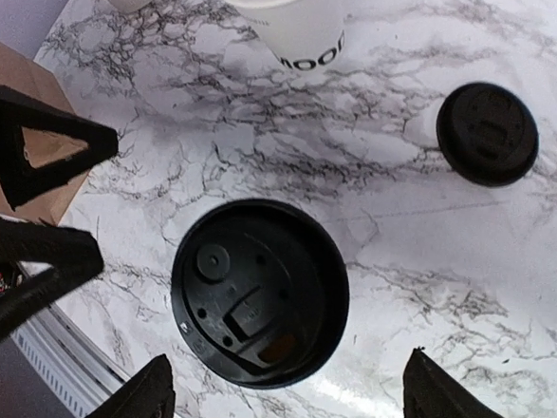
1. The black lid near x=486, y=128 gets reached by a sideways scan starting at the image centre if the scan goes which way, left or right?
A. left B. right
B. right
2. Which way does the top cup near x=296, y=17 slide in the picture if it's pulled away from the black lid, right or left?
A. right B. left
B. left
